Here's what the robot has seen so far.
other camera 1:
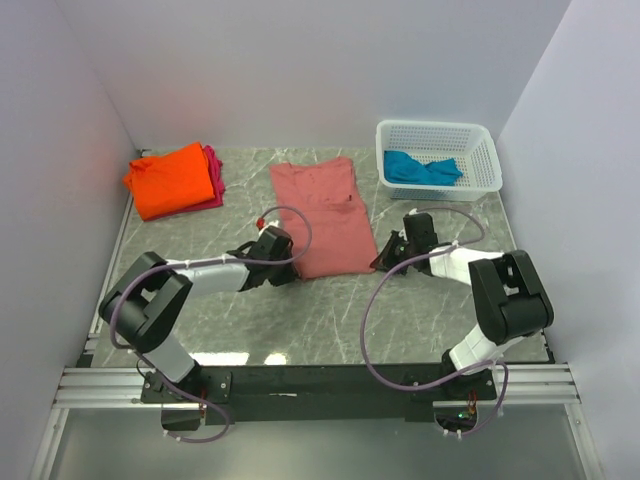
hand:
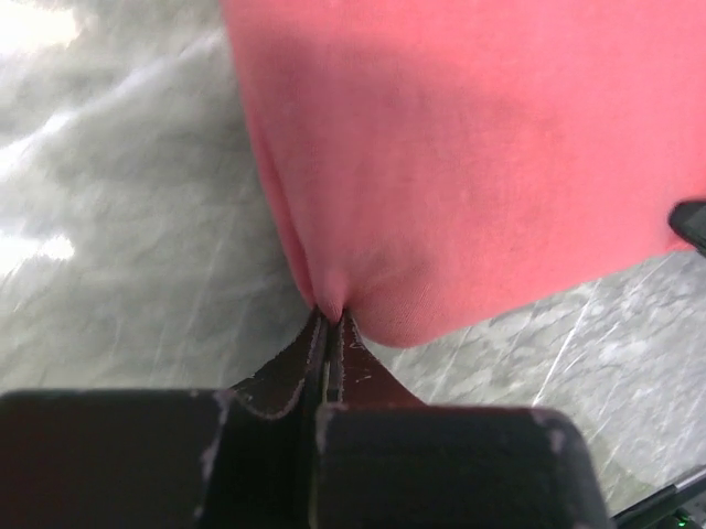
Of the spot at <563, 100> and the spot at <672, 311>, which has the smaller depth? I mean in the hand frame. The spot at <563, 100>.
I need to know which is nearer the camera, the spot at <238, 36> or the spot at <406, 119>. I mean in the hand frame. The spot at <238, 36>.
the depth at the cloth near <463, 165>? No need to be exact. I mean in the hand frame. Roughly 15 cm.
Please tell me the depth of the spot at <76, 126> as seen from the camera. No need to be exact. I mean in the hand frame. Roughly 10 cm.
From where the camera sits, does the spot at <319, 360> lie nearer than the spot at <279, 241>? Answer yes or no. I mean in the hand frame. Yes.
